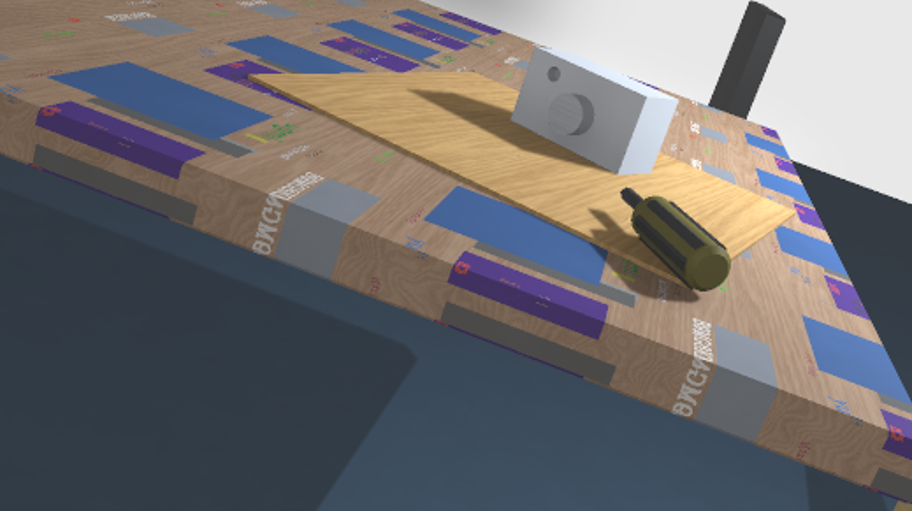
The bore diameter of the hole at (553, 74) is 1.1 centimetres.
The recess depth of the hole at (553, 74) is 1.0 centimetres.
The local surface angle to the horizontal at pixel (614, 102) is 90 degrees.
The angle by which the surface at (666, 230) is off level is 67 degrees.
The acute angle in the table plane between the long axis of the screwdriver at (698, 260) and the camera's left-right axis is 75 degrees.
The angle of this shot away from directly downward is 70 degrees.
